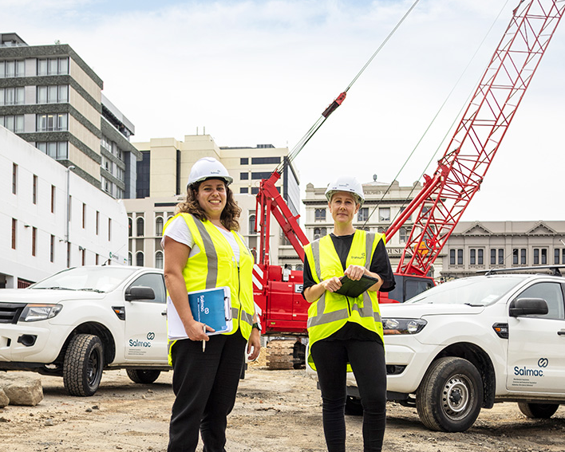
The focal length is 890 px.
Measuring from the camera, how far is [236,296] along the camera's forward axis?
17.2 ft

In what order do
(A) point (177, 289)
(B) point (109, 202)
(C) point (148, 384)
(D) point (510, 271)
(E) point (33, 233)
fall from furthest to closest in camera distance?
1. (B) point (109, 202)
2. (E) point (33, 233)
3. (C) point (148, 384)
4. (D) point (510, 271)
5. (A) point (177, 289)

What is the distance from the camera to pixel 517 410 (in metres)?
12.0

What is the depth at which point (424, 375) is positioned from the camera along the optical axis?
28.4ft

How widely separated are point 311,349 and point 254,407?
5.74 m

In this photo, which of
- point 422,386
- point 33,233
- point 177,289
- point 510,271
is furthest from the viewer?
point 33,233

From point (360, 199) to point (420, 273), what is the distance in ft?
105

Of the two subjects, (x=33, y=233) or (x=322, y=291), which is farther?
(x=33, y=233)

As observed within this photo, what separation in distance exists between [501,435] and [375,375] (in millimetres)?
4091

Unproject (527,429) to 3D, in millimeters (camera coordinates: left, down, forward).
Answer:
(-2718, 2256, 9720)

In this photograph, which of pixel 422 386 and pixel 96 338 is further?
pixel 96 338

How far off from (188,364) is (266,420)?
4669 mm

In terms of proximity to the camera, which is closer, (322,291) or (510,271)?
(322,291)

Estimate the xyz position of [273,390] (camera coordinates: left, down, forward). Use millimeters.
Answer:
(151, 2735, 14782)

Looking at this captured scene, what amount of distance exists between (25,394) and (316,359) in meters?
5.47

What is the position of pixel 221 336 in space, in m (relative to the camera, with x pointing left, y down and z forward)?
(0.35, 0.64, 5.19)

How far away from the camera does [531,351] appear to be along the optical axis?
9.10 metres

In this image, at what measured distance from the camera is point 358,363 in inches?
215

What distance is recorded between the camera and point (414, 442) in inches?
312

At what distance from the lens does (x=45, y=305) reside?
450 inches

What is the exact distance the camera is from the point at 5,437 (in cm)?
747

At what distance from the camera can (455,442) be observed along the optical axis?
801cm

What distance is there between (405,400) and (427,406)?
0.35 meters
